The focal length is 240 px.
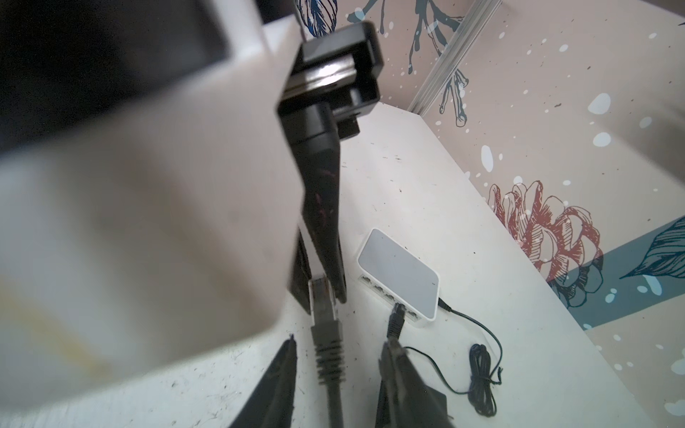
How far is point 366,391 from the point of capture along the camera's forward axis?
0.209m

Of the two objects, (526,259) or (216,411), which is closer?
(216,411)

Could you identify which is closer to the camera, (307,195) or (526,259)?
(307,195)

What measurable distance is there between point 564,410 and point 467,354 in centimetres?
13.8

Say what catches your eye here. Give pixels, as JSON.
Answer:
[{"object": "cable", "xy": [330, 356]}]

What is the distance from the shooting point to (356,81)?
3.72 inches

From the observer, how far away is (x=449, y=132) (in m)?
0.693

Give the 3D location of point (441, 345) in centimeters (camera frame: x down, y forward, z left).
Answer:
(13.7, 27.0, -11.0)

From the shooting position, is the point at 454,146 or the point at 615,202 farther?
the point at 454,146

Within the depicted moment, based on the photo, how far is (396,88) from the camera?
2.352 feet

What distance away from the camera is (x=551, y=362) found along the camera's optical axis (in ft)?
1.080

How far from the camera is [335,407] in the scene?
100 millimetres

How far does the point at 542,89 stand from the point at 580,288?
38.2 centimetres

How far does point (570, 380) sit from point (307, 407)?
36.6 cm

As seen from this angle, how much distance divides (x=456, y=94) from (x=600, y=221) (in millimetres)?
432

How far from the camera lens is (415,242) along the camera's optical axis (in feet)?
1.181

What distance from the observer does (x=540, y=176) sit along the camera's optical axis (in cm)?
51.0

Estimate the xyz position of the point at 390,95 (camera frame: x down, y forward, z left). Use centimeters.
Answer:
(-33.8, 73.0, -14.6)
